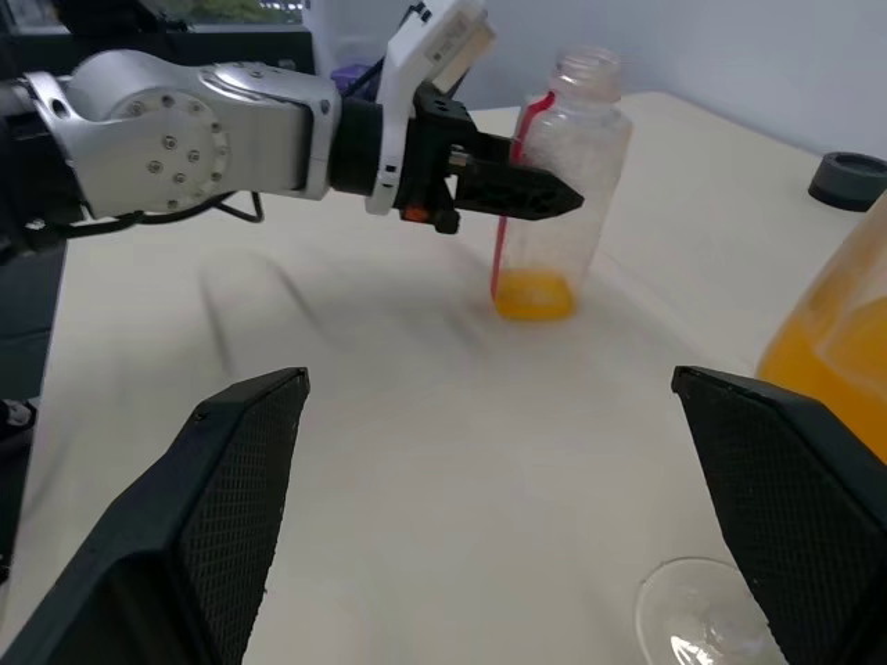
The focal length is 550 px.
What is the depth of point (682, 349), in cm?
33.5
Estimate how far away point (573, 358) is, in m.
0.323
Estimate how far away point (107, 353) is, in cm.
30.7
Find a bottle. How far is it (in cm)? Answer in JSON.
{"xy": [574, 135], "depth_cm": 26.6}
